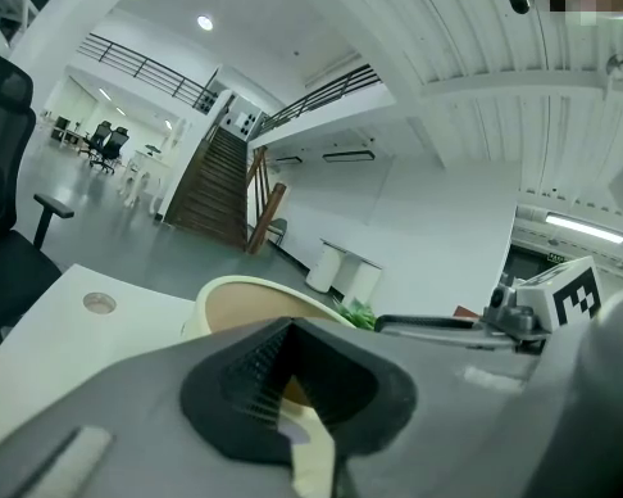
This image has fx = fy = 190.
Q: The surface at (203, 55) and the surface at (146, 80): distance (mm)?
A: The distance is about 1661 mm.
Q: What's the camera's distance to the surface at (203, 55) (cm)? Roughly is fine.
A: Roughly 311 cm.
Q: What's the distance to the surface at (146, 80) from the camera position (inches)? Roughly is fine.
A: The surface at (146, 80) sits about 102 in away.
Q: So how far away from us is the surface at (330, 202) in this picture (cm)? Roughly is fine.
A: It's roughly 354 cm from the lens.
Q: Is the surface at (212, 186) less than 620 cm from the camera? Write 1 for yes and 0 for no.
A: 1
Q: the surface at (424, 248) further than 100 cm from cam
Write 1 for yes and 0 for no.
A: 1
